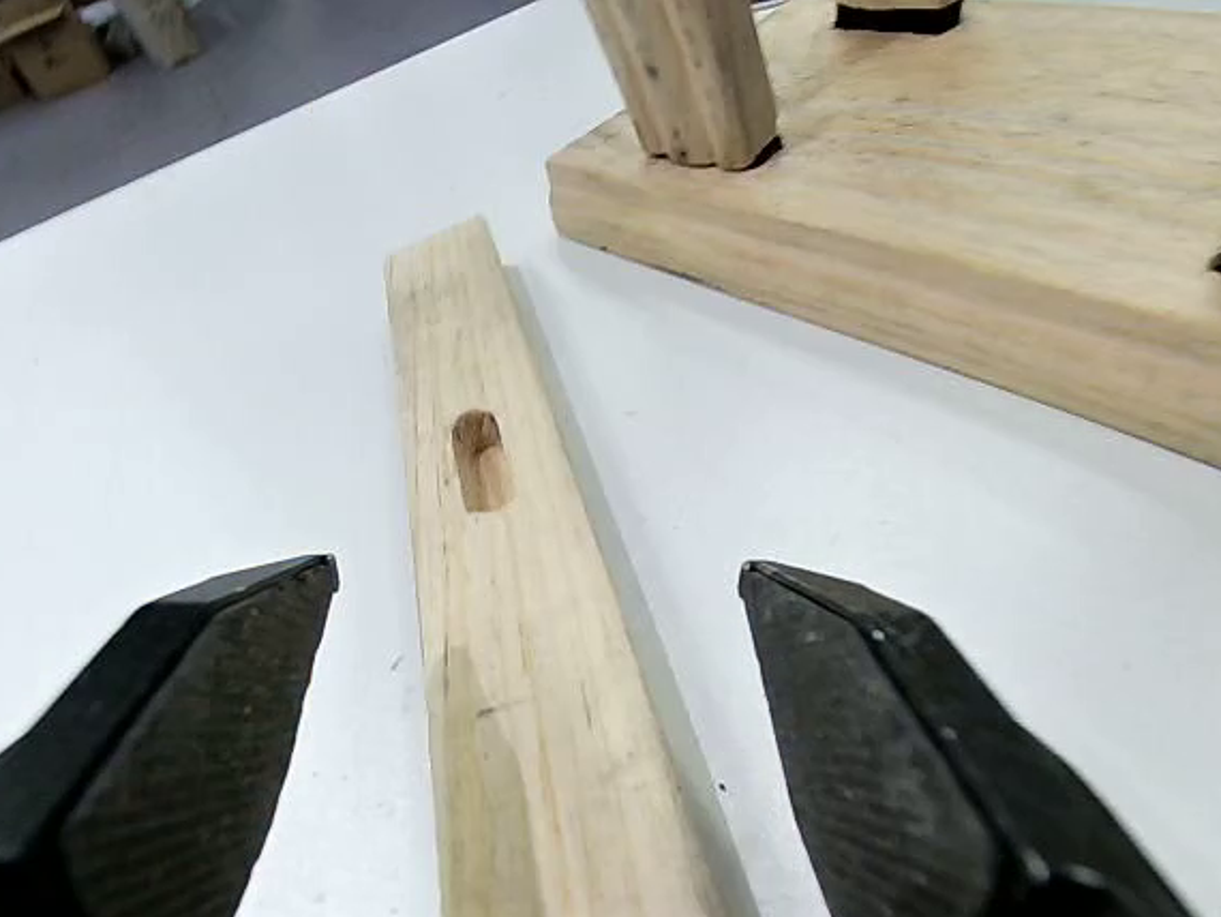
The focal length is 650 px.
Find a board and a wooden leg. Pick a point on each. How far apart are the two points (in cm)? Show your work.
Board: at (997, 200), depth ≈ 14.0 cm
Wooden leg: at (684, 56), depth ≈ 15.8 cm
Offset across the image ≈ 7.8 cm
Depth offset = 15.8 - 14.0 = 1.8 cm
Straight-line distance = √(offset across the image² + depth offset²) = √(7.8² + 1.8²) = 8.0 cm
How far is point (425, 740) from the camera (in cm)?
12.7
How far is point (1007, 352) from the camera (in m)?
0.136
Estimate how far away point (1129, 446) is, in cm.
12.7
